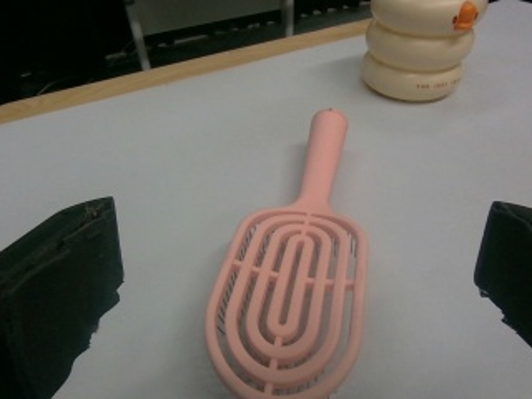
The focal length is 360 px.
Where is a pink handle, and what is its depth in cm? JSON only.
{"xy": [330, 123], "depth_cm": 28.3}
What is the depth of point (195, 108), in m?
0.375
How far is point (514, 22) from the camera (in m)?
0.521
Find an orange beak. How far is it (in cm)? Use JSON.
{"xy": [463, 20], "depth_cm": 30.8}
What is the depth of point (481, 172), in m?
0.289
